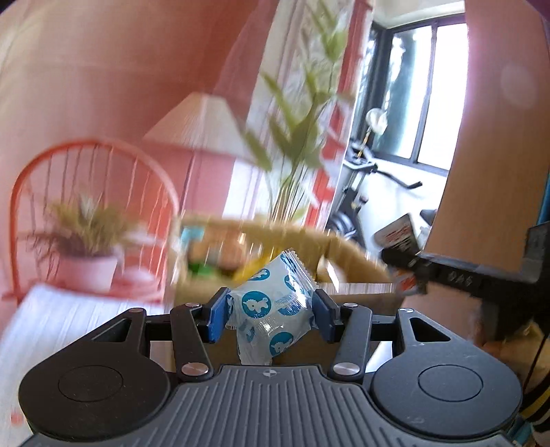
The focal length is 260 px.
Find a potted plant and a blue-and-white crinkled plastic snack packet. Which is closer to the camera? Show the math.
Potted plant: at (88, 233), depth ~ 43.8 cm
Blue-and-white crinkled plastic snack packet: at (270, 309), depth ~ 13.4 cm
Compare the depths: 13.4 < 43.8
Closer to the camera: blue-and-white crinkled plastic snack packet
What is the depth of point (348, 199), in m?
1.486
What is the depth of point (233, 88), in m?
0.503
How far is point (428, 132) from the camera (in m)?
1.387
